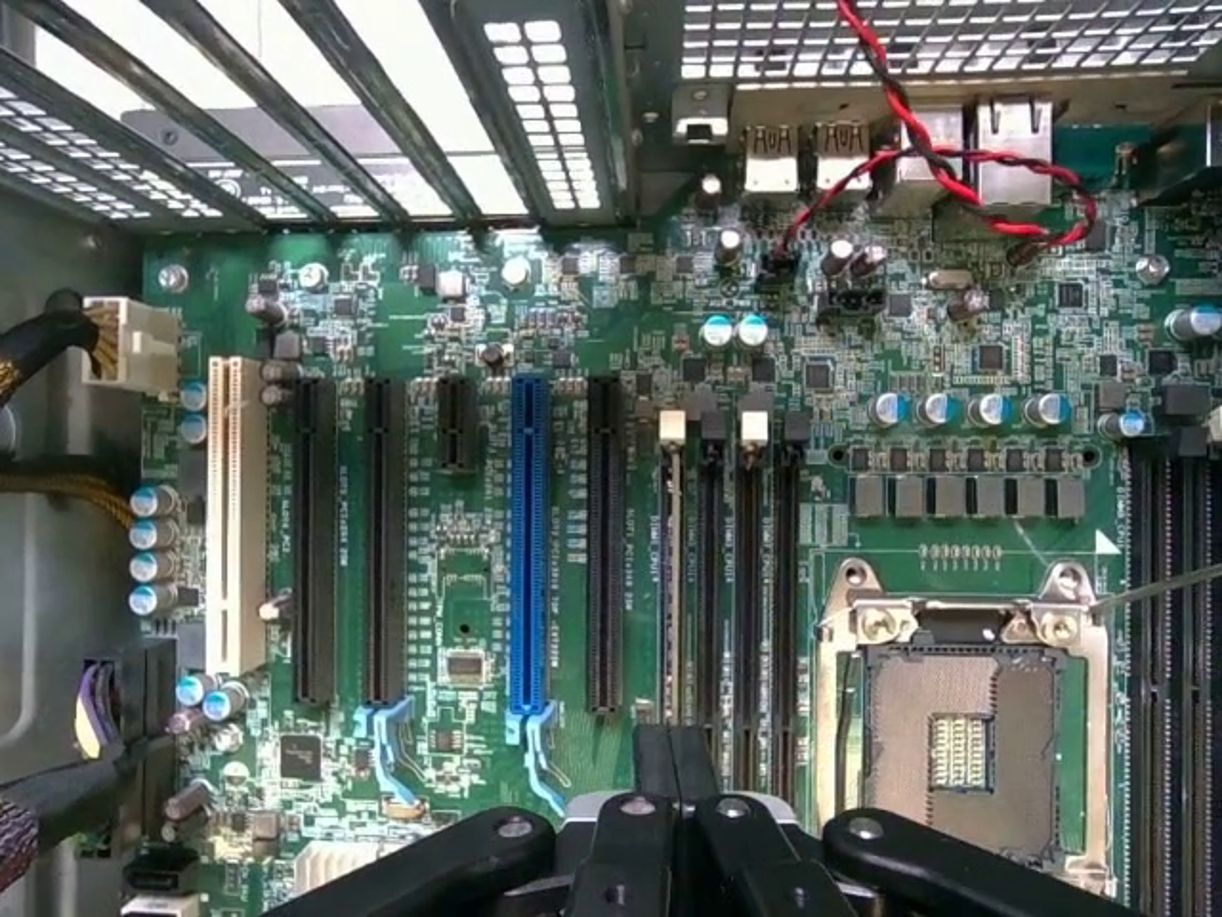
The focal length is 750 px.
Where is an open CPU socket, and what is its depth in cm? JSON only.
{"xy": [965, 719], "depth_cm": 20.0}
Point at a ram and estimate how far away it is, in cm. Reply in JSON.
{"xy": [671, 554], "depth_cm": 20.6}
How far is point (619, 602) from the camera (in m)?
0.206
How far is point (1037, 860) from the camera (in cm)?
19.8
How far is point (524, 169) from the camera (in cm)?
17.1
